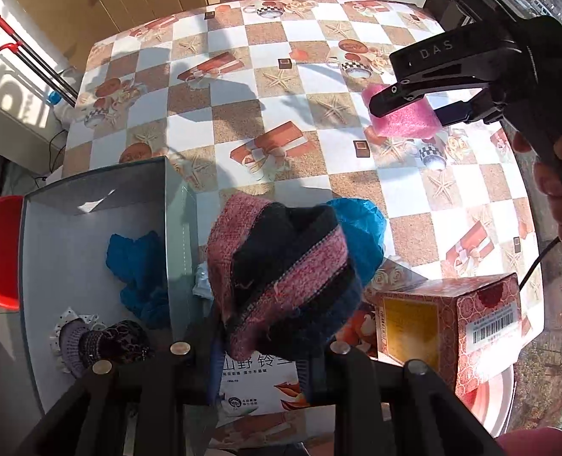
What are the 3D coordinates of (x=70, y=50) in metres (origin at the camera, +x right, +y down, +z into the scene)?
(-0.723, -0.647, 0.533)

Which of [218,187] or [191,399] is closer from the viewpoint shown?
[191,399]

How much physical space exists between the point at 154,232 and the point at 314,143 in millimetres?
219

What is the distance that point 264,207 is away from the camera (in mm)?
100

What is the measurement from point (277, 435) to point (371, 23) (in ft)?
2.25

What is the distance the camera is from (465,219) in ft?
1.00

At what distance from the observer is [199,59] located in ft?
1.14

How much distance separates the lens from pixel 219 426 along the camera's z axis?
241mm

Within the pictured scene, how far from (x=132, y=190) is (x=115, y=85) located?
0.811 ft

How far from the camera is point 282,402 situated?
0.20m

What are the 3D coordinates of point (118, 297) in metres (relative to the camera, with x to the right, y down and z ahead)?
(-0.200, 0.086, 0.271)

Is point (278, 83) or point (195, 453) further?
point (278, 83)

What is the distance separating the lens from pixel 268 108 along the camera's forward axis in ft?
1.08

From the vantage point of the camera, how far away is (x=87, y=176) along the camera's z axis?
207 millimetres

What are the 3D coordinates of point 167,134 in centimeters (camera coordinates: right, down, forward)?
(-15.3, -13.0, 31.8)

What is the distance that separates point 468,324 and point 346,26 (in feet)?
1.62

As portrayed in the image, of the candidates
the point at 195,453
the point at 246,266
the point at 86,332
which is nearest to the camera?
the point at 246,266

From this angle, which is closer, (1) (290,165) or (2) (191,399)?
(2) (191,399)

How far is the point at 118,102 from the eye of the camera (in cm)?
33.0

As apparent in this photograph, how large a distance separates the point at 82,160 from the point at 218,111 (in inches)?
8.86

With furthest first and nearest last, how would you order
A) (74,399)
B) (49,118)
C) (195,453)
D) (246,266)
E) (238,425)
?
(49,118)
(238,425)
(195,453)
(246,266)
(74,399)

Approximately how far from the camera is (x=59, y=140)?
77.3 cm

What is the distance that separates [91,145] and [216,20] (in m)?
0.32
